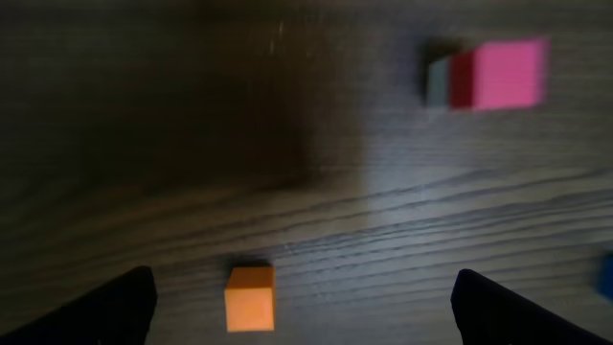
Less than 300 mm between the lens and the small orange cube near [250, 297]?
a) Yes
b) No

a) Yes

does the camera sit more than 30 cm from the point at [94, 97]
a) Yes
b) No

b) No

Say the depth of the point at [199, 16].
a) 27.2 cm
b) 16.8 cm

b) 16.8 cm

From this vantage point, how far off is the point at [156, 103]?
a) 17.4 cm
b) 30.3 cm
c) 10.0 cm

a) 17.4 cm

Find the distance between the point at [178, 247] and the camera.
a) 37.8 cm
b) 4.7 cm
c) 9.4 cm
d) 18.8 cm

d) 18.8 cm

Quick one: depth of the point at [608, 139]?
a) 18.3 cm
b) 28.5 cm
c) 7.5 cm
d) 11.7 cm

a) 18.3 cm

